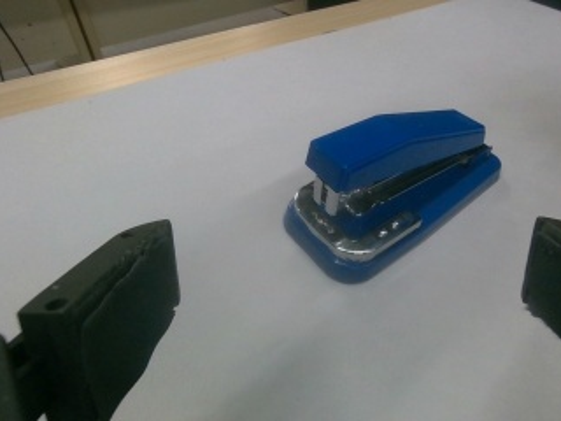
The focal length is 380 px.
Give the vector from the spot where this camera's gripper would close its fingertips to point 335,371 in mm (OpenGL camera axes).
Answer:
(3, -56, -36)

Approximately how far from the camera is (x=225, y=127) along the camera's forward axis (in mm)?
260

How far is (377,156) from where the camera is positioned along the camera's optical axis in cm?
15.3

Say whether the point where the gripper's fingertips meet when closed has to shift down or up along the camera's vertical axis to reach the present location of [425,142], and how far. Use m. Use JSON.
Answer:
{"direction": "up", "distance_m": 0.038}

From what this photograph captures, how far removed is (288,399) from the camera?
0.142 metres

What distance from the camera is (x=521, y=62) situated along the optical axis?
33.3 centimetres

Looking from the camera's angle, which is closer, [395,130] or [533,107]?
[395,130]

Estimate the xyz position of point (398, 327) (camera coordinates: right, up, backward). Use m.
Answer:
(0.051, -0.050, -0.160)

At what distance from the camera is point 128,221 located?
20.3cm

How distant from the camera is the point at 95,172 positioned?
0.229 m

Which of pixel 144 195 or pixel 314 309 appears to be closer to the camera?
pixel 314 309

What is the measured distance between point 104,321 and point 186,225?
0.446 ft

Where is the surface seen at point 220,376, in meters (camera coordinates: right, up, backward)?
(-0.023, -0.064, -0.148)

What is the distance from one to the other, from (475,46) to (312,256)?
0.996 ft

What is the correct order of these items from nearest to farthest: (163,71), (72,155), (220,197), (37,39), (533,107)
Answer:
(220,197)
(72,155)
(533,107)
(163,71)
(37,39)

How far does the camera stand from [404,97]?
289mm

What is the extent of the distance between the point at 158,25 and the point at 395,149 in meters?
1.437

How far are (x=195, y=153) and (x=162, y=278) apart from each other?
0.547 feet

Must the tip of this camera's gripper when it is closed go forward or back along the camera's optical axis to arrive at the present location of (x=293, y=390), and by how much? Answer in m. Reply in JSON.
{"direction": "forward", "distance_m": 0.032}

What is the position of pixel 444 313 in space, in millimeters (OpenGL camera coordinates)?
(73, -46, -164)

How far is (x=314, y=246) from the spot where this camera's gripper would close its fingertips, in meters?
0.068

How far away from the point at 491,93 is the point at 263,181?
20.9 centimetres

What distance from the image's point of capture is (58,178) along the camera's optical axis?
8.90 inches

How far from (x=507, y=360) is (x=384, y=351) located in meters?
0.051

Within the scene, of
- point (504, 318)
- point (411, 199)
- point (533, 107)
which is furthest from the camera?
point (533, 107)

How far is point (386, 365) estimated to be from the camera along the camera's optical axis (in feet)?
0.489
